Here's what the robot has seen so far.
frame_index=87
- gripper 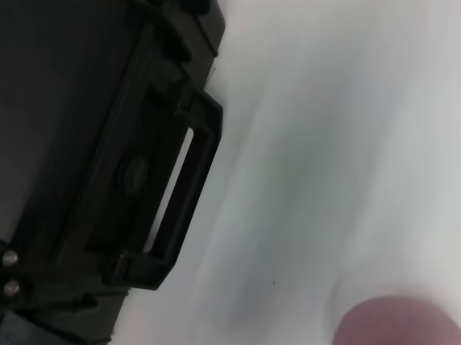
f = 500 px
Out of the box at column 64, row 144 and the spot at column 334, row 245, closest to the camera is the box at column 64, row 144.
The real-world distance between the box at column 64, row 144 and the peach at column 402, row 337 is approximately 18 centimeters.
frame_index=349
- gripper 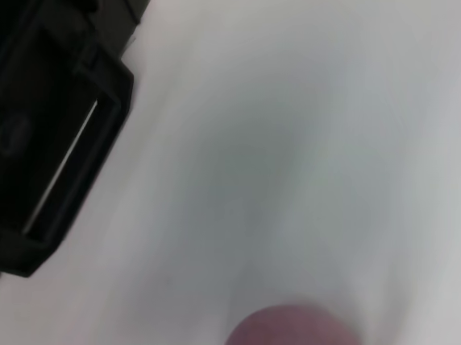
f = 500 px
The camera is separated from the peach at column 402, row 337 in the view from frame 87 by 24 centimeters.
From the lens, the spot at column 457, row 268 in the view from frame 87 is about 28 centimeters away.
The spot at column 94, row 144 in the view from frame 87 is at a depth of 22 centimeters.
